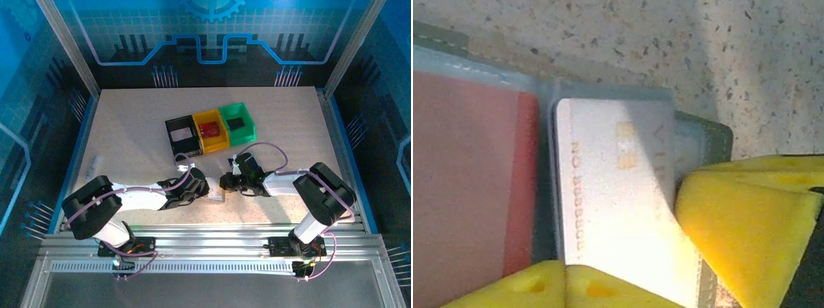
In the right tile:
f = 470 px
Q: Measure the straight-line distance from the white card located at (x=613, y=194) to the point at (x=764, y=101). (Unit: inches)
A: 3.5 in
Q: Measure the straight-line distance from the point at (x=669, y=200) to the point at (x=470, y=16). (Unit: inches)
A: 2.9 in
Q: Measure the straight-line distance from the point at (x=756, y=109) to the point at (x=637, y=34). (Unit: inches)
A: 2.5 in
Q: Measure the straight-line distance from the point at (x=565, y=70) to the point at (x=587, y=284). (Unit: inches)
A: 2.3 in
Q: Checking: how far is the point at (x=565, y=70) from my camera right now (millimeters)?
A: Around 121 mm.
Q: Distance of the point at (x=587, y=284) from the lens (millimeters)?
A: 83 mm from the camera.
